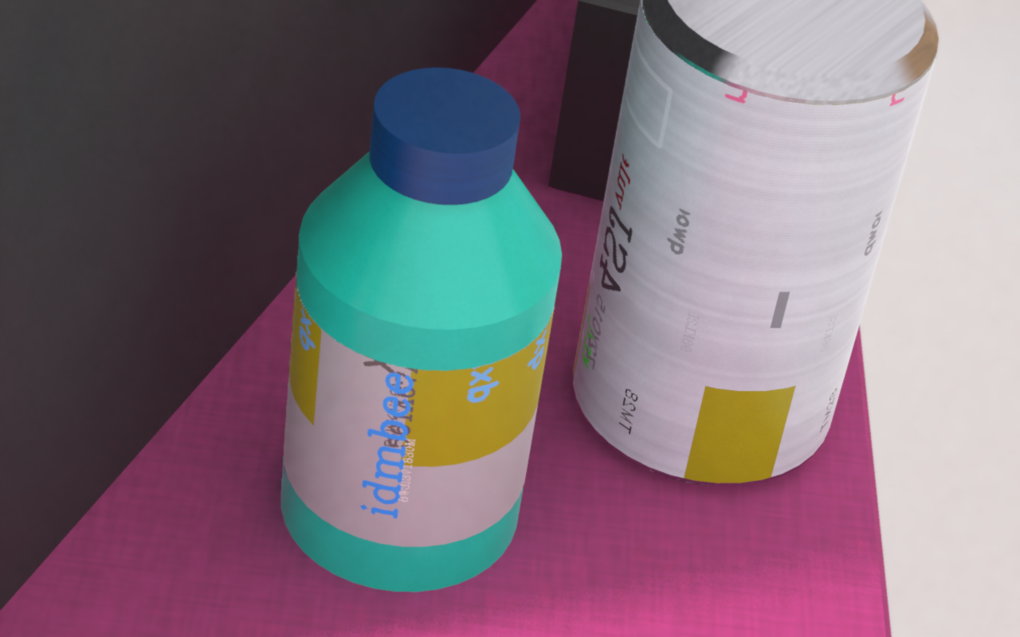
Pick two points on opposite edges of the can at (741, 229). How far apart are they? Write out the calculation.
Physical size ≈ 6.4 cm
Edge pixels: (603, 205), (878, 254)
Size in pixels = √((878 - 603)² + (254 - 205)²) = 279 px
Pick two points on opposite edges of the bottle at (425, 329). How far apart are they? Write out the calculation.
Physical size ≈ 5.5 cm
Edge pixels: (293, 311), (547, 347)
Size in pixels = √((547 - 293)² + (347 - 311)²) = 257 px
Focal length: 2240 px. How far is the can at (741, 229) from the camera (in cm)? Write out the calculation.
Distance = focal length · physical size / size in pixels = 2240 · 6.4 / 279 = 51.4 cm
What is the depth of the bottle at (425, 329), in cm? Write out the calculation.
Distance = focal length · physical size / size in pixels = 2240 · 5.5 / 257 = 47.9 cm
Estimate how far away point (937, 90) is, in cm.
227.0
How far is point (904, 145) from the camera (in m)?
0.495
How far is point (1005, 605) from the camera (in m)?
1.730
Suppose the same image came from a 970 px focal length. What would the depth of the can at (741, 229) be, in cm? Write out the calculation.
Distance = focal length · physical size / size in pixels = 970 · 6.4 / 279 = 22.3 cm
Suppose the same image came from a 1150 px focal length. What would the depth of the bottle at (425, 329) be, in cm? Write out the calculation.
Distance = focal length · physical size / size in pixels = 1150 · 5.5 / 257 = 24.6 cm
